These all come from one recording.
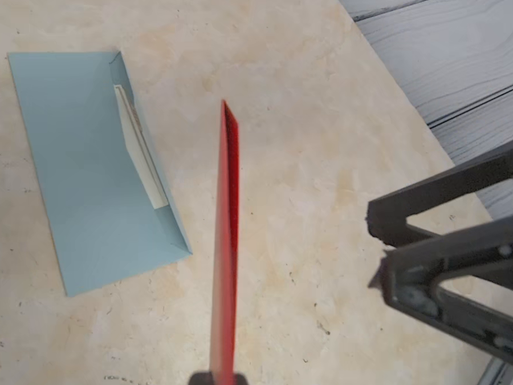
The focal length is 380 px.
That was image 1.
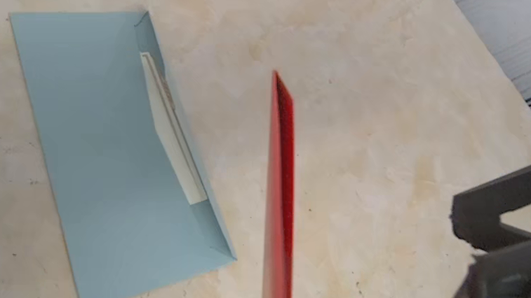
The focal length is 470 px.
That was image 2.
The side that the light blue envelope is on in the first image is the left.
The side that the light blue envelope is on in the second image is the left.
